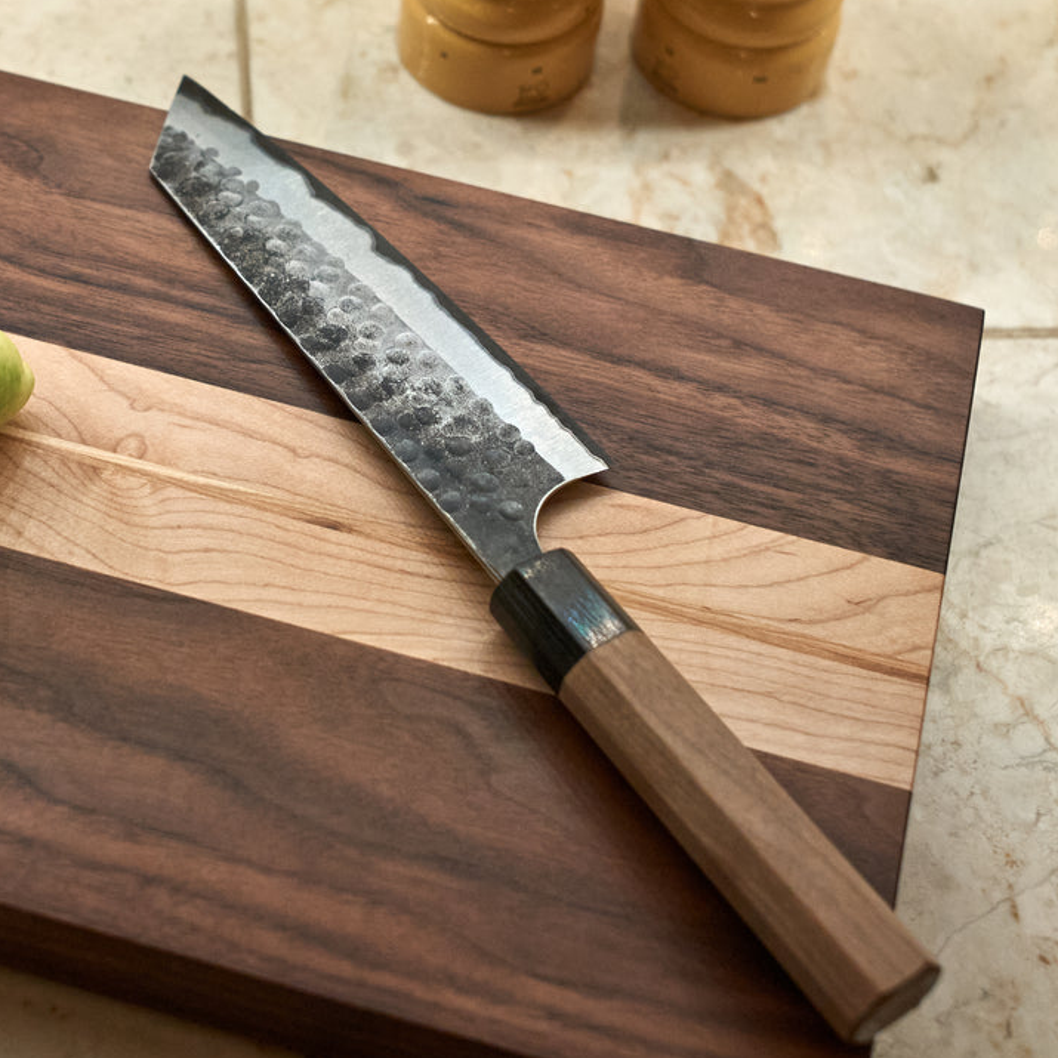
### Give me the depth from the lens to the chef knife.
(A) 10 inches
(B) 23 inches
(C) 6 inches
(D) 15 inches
(B) 23 inches

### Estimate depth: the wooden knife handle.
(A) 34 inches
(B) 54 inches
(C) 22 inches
(C) 22 inches

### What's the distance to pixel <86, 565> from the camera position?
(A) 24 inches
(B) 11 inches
(A) 24 inches

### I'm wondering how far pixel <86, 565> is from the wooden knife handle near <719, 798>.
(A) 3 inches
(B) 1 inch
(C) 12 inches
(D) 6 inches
(D) 6 inches

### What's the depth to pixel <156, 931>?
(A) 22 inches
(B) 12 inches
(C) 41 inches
(A) 22 inches

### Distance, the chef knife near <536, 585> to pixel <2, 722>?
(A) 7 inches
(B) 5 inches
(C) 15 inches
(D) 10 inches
(B) 5 inches

